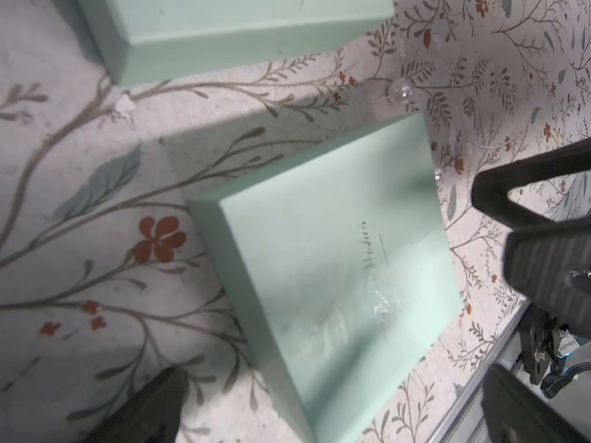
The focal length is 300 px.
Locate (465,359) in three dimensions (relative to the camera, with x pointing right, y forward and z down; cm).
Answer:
(12.8, 21.7, 9.7)

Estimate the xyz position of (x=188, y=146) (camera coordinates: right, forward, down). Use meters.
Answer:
(-0.036, 0.108, -0.024)

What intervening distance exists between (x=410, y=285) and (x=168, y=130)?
9.8 centimetres

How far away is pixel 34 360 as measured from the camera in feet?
0.301

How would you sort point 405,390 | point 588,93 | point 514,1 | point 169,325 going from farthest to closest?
1. point 588,93
2. point 514,1
3. point 405,390
4. point 169,325

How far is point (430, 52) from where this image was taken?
0.175 m

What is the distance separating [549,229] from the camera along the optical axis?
0.066 metres

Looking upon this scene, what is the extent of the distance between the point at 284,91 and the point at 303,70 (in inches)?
0.56

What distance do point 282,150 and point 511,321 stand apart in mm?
268

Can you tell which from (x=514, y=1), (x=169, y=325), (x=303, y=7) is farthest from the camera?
(x=514, y=1)

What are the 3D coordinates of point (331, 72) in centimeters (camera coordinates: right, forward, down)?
(1.7, 13.7, -6.5)

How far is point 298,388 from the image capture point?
0.299 ft

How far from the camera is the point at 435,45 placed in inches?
7.00

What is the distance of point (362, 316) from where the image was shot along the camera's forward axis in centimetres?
10.0

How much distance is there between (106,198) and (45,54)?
38 millimetres

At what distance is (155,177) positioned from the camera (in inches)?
4.07

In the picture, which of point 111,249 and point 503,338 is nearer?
point 111,249

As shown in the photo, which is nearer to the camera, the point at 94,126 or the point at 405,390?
the point at 94,126

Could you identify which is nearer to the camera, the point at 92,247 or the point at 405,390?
the point at 92,247

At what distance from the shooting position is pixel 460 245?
0.205 meters

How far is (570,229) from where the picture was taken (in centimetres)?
6.4

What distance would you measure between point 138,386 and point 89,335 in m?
0.022

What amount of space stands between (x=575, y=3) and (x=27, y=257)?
1.743 ft
